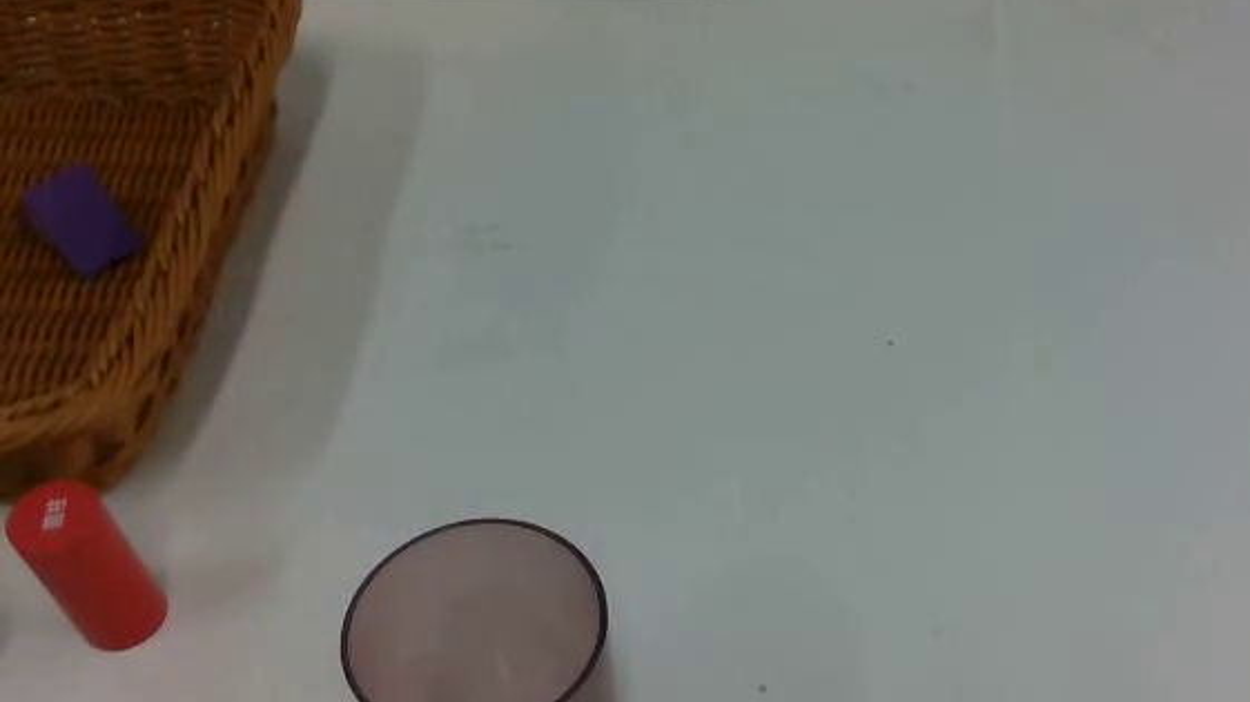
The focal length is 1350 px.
A grasp on the purple block requires a jaw opening of about 3.1 centimeters.
Measured from the camera, the purple block is 56.6 centimeters away.
